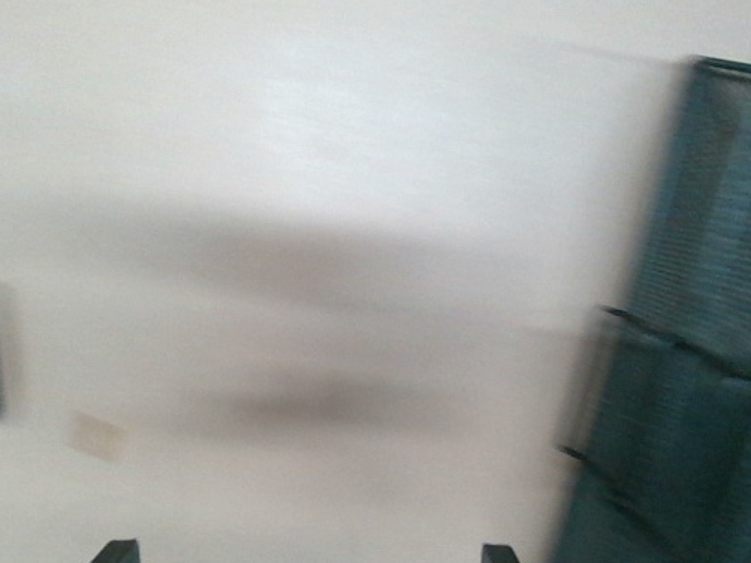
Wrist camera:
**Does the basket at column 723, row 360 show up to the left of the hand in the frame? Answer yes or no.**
No.

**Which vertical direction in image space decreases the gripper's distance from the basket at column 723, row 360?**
Up.

